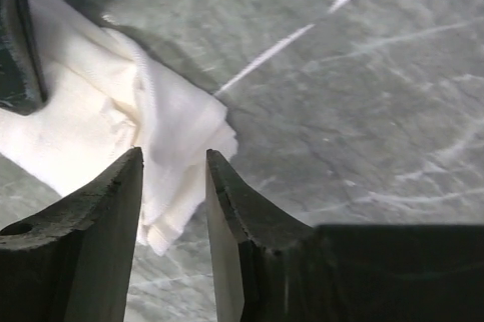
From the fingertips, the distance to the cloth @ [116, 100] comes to 5.7 centimeters.
